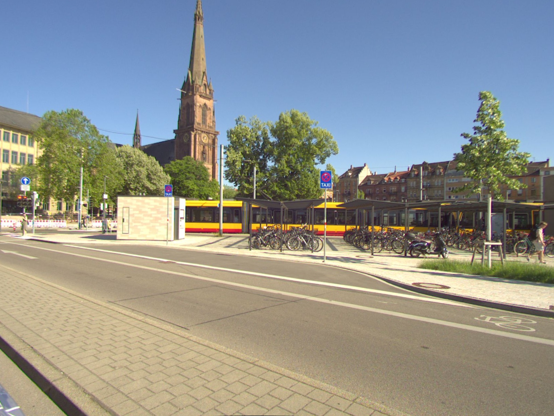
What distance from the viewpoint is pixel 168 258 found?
13.5 meters

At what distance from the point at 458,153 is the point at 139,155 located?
70346mm

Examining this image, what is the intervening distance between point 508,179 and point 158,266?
11.2 metres

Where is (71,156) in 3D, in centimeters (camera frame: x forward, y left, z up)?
(5915, 3628, 877)

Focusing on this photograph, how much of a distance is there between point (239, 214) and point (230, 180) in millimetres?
30817

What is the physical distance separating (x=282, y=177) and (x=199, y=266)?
169 feet

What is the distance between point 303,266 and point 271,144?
56.4 m

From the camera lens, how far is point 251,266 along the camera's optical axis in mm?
11392

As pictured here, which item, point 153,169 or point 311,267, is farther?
point 153,169

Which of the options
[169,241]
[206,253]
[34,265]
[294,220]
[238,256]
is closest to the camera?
[34,265]

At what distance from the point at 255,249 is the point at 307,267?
250 inches

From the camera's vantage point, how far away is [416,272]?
10.7 meters

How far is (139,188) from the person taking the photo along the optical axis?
70793 mm

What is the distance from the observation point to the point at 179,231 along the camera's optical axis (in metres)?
23.2

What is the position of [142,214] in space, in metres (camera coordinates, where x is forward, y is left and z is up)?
(21.81, 8.65, -0.41)

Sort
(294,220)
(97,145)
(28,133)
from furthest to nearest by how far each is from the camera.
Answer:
(28,133) → (97,145) → (294,220)

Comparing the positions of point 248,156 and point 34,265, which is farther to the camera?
point 248,156

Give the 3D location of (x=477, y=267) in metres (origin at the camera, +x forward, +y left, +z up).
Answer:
(11.44, -6.41, -1.86)

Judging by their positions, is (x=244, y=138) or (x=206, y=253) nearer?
(x=206, y=253)

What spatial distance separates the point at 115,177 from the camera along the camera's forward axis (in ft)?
210

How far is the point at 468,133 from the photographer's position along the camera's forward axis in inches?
475

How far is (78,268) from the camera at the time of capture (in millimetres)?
10022

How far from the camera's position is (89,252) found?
15346mm
